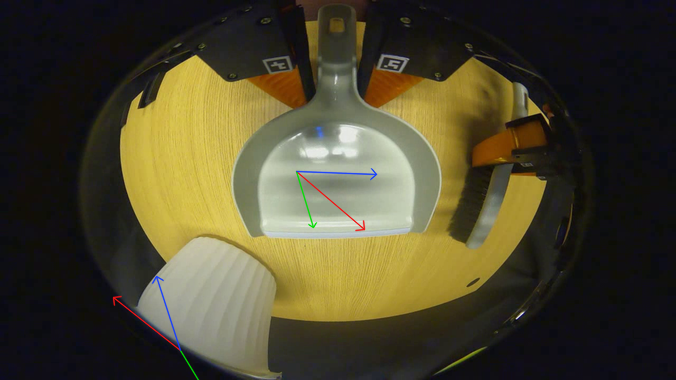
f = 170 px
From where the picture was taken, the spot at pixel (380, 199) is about 165 millimeters away.
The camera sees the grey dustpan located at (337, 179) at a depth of 159 millimeters.
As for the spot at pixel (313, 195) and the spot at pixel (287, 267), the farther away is the spot at pixel (287, 267).
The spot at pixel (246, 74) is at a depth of 63 millimeters.
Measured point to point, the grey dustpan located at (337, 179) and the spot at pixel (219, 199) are 148 millimeters apart.
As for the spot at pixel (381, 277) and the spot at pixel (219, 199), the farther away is the spot at pixel (381, 277).
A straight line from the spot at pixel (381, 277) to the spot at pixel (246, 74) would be 298 millimeters long.
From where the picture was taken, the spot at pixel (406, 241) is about 192 millimeters away.
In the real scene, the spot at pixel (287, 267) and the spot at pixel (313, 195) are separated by 138 millimeters, point to point.
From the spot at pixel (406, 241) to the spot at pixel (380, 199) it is 85 millimeters.
